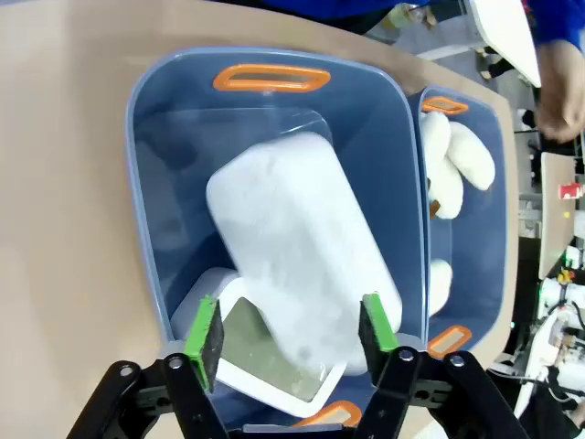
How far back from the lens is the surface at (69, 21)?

approx. 17.4 centimeters

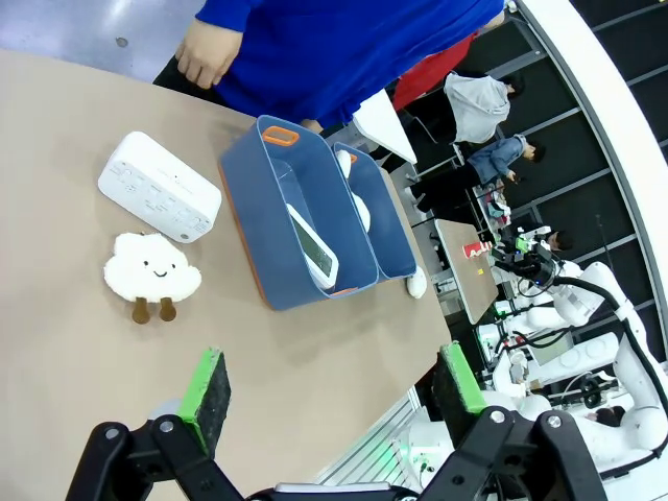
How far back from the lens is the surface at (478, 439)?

approx. 8.9 centimeters

